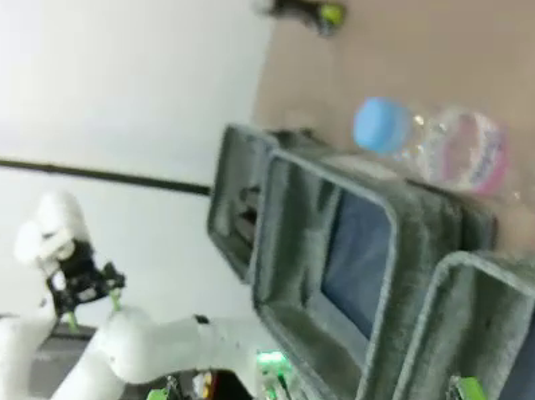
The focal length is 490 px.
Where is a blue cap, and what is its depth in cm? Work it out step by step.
Position in the image: (382, 120)
Edges: (374, 151), (389, 99)
Apparent size = √((389 - 374)² + (151 - 99)²) = 54 px
True size ≈ 3.2 cm
Depth = focal length · true size / apparent size = 490 · 3.2 / 54 = 29.0 cm
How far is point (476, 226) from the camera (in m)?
0.40
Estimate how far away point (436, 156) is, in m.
0.28
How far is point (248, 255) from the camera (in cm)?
84.2
